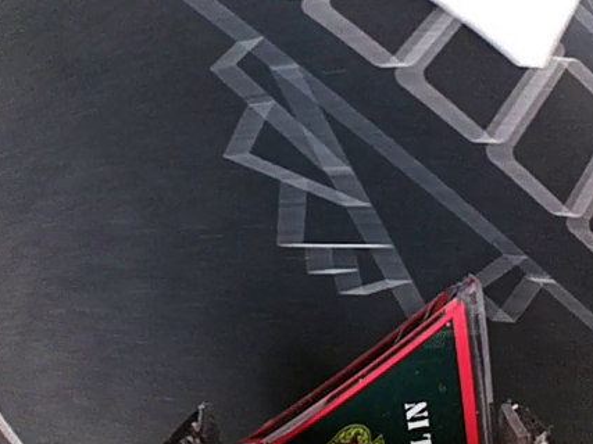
If I'm looking through this camera, how far away is the spot at column 521, row 361?
(1) 0.074 m (2) 0.128 m
(2)

what is distance between the spot at column 197, row 64 and the spot at column 567, row 408
(1) 0.091 m (2) 0.479 m (3) 0.275 m (4) 0.158 m
(4)

For this image, determine the depth of the spot at column 588, row 14.
(1) 0.041 m (2) 0.132 m (3) 0.073 m (4) 0.239 m
(2)

Is the spot at column 510, row 47 nearer than 0.28 m to the camera or not?
(1) No (2) Yes
(2)

Please estimate how far the spot at column 521, row 361 lies from the spot at column 2, row 165.
(1) 0.171 m (2) 0.308 m (3) 0.094 m
(1)

The spot at column 567, row 408 is how far from the camera?
(1) 0.128 m (2) 0.567 m (3) 0.269 m
(1)

How far away does the spot at column 292, row 351 sit from the point where this was shot?
(1) 0.211 m (2) 0.127 m (3) 0.077 m (4) 0.047 m
(2)

Check: the spot at column 197, row 64 nearer than 0.2 m to camera?
(1) No (2) Yes
(2)

